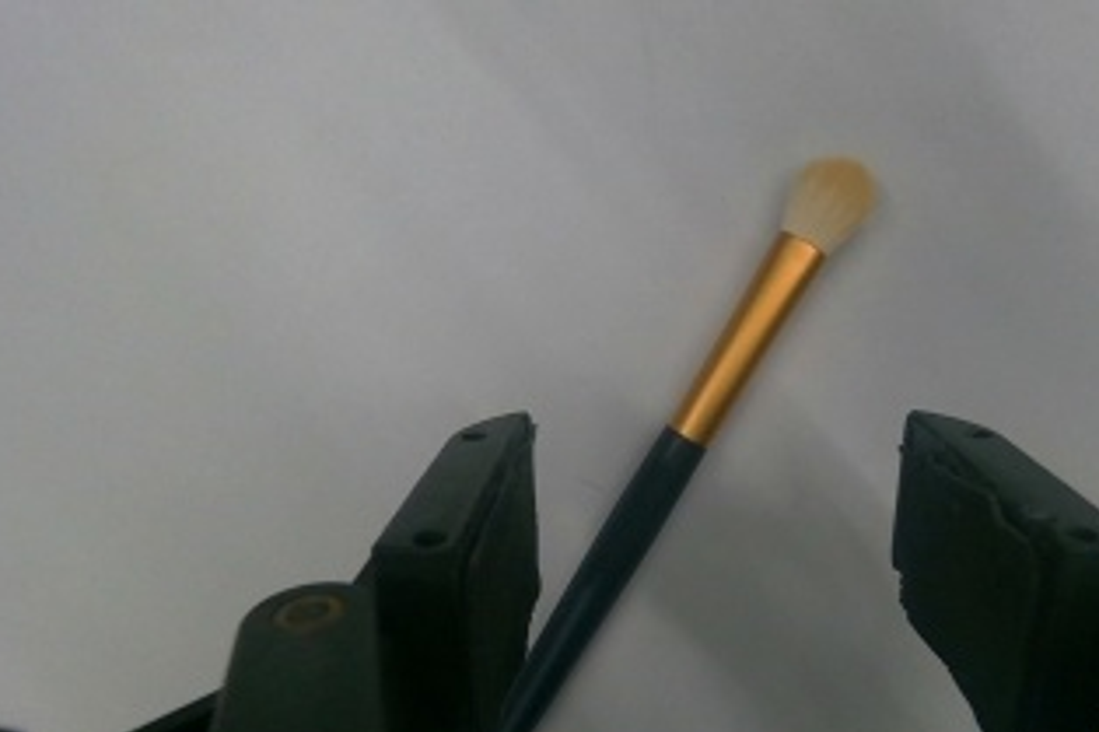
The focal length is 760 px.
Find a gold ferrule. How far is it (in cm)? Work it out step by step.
Pixel: (792, 260)
Edge pixels: (689, 440), (804, 240)
Size in the image = √((804 - 689)² + (440 - 240)²) = 231 px
Real size ≈ 3.5 cm
Depth = focal length · real size / size in the image = 760 · 3.5 / 231 = 11.5 cm
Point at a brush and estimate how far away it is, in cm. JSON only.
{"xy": [834, 197], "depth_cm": 11.4}
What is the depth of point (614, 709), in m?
0.129
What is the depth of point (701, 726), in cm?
12.9
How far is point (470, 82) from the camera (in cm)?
12.0
